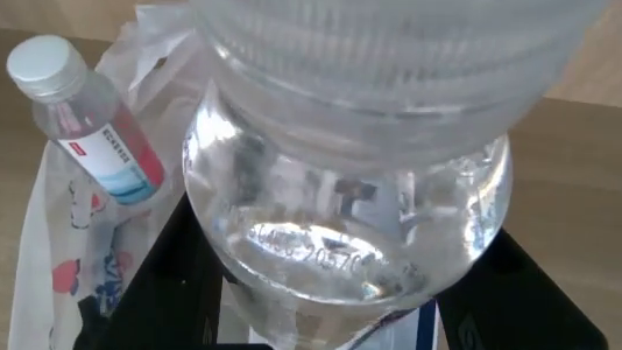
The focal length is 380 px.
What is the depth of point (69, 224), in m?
0.337
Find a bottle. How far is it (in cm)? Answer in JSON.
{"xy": [83, 117], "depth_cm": 25.8}
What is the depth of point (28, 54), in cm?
23.4
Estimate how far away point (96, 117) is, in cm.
26.4
